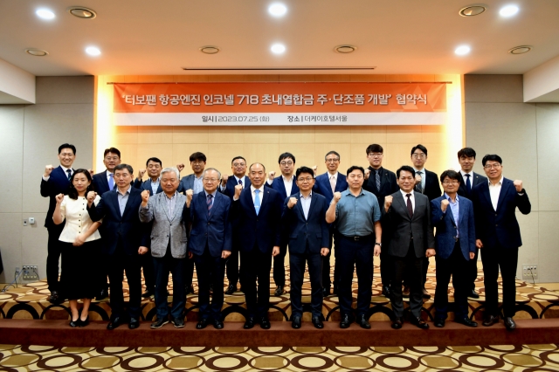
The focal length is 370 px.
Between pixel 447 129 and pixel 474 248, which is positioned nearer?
pixel 474 248

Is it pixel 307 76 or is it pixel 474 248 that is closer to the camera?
pixel 474 248

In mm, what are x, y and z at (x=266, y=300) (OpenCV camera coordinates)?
(-123, 1119, 3627)

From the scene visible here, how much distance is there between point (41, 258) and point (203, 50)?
14.0ft

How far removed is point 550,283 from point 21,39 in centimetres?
859

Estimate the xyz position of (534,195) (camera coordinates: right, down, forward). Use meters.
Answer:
(4.18, 0.15, 6.10)

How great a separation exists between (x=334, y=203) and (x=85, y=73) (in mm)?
5001

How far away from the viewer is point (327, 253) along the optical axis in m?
3.66

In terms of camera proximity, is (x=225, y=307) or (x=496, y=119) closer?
(x=225, y=307)

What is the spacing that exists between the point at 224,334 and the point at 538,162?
5.69 meters

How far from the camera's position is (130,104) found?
20.5ft

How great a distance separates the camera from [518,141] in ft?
20.0

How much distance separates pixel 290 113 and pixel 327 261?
2.99 meters

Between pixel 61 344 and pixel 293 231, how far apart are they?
2.50 metres

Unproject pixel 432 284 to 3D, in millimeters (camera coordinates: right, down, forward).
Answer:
(1940, 1243, 4711)

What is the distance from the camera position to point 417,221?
350 cm

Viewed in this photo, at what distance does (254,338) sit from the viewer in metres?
3.57

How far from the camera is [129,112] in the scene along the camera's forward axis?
624cm

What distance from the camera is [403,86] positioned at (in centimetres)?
620

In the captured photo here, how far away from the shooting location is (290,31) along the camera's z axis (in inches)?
181

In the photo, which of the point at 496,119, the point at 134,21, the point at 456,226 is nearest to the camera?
the point at 456,226

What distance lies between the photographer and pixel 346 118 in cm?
625

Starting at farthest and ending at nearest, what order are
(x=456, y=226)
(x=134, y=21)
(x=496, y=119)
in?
(x=496, y=119) > (x=134, y=21) > (x=456, y=226)
